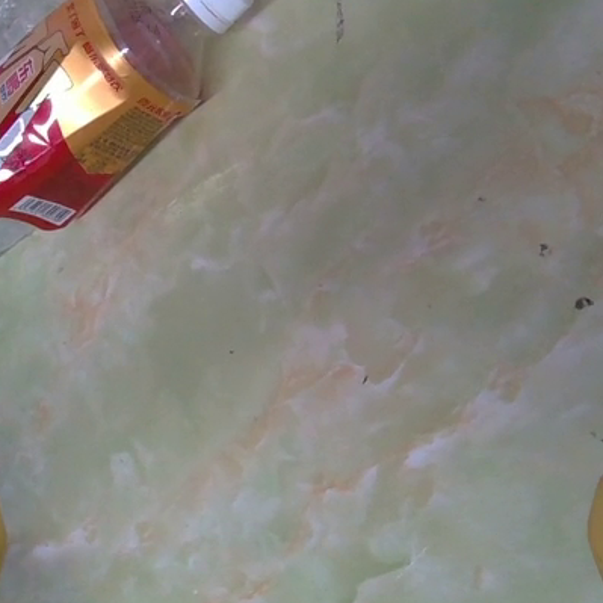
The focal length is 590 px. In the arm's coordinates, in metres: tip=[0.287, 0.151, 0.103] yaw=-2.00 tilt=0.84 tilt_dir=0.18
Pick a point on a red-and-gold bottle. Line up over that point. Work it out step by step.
Red-and-gold bottle: at (76, 100)
Going straight down, the gripper lands at: (465, 464)
Error right in the picture ≈ -0.109 m
Error up in the picture ≈ 0.125 m
Picture right, in the arm's axes = (cos(yaw), sin(yaw)) = (cos(-2.00), sin(-2.00)) = (-0.416, -0.909)
Picture up, in the arm's axes = (-sin(yaw), cos(yaw)) = (0.909, -0.416)
Move = error right * picture right + error up * picture up = -0.109 * (-0.416, -0.909) + 0.125 * (0.909, -0.416) = (0.159, 0.047) m
Target = tip + move = (0.287, 0.151) + (0.159, 0.047) = (0.446, 0.198) m
Distance to move = sqrt(0.159^2 + 0.047^2) = 0.166 m
Lined up before the move (within 0.02 m)? 0.166 >= 0.02, so no
